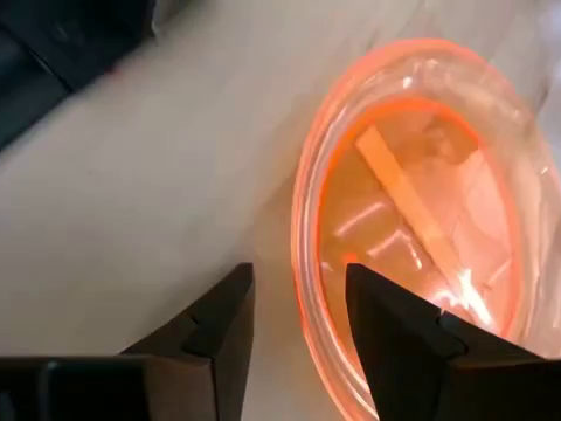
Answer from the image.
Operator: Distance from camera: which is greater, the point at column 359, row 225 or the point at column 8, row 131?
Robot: Probably the point at column 359, row 225.
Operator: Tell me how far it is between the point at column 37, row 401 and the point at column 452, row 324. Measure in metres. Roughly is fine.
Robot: Looks like 0.07 m.
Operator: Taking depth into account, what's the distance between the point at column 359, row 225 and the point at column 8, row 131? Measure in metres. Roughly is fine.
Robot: approx 0.10 m
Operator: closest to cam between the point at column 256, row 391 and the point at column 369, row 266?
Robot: Going with the point at column 256, row 391.
